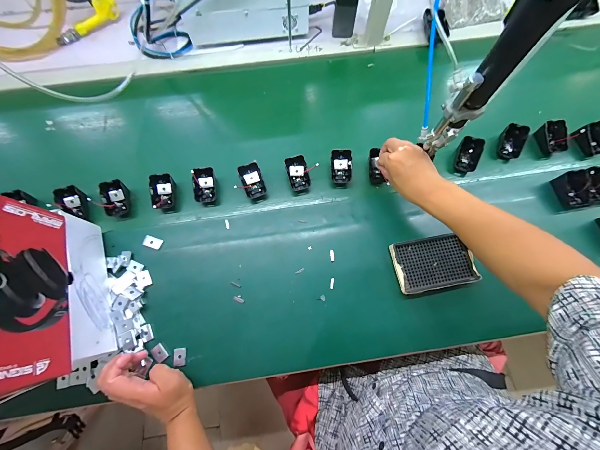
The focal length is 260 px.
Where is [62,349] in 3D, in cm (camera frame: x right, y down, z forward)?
(-31.5, 16.5, 33.9)

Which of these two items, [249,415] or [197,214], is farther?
[249,415]

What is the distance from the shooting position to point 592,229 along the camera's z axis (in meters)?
0.506

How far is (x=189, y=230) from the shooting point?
505mm

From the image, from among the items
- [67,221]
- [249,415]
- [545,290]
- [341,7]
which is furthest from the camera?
[249,415]

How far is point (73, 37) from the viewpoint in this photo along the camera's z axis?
66.8 centimetres

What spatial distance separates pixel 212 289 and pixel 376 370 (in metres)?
0.362

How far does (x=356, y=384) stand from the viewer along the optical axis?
51.1cm

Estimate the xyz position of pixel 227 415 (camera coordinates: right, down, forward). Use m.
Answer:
(-0.283, 0.746, 1.002)

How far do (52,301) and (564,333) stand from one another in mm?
627

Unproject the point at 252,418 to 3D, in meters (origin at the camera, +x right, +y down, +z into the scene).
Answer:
(-0.191, 0.785, 1.039)

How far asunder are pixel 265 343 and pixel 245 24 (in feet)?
2.343

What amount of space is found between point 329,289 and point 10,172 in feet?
3.484

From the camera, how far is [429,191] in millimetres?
411

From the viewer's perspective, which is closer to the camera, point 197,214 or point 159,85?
point 197,214

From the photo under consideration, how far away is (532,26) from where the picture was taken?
9.87 inches

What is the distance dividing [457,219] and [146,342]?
55.9cm

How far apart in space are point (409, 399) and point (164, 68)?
861mm

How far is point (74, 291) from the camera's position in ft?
1.262

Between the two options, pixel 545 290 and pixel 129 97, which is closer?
pixel 545 290

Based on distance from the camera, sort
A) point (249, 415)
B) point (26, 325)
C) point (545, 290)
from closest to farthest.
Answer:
point (26, 325) → point (545, 290) → point (249, 415)

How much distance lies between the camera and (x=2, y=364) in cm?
28.0

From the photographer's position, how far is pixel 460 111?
0.340m
